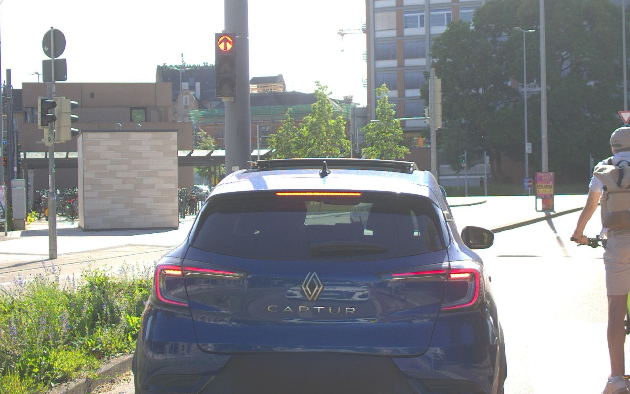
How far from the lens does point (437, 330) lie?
495 centimetres

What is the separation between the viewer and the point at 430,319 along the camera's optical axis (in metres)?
4.97

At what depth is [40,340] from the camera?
7.94m

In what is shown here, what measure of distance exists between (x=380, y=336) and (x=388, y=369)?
0.16 meters

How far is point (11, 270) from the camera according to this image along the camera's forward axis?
19.9 m

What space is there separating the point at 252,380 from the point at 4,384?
2956 millimetres

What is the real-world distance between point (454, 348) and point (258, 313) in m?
0.89

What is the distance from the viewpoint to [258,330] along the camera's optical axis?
198 inches

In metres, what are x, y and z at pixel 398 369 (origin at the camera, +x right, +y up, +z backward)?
(0.37, -0.75, -4.83)

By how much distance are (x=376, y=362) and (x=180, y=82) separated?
218 ft

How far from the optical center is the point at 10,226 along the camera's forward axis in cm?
3218

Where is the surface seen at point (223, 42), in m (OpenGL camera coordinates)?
(-1.11, 1.87, -14.09)

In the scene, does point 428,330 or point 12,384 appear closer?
point 428,330

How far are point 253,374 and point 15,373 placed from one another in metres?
3.17

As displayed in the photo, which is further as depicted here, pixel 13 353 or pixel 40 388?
pixel 13 353

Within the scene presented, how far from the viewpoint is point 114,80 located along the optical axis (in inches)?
2744

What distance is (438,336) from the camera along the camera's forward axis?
4958 mm

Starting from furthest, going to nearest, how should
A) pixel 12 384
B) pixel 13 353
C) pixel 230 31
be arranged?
pixel 230 31
pixel 13 353
pixel 12 384

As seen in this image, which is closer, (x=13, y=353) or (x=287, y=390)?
(x=287, y=390)

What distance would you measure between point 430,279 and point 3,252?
20.0 metres

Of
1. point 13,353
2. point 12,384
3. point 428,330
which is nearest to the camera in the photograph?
point 428,330

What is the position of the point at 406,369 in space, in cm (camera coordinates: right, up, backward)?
(41, -76, -490)

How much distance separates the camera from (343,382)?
5081 mm
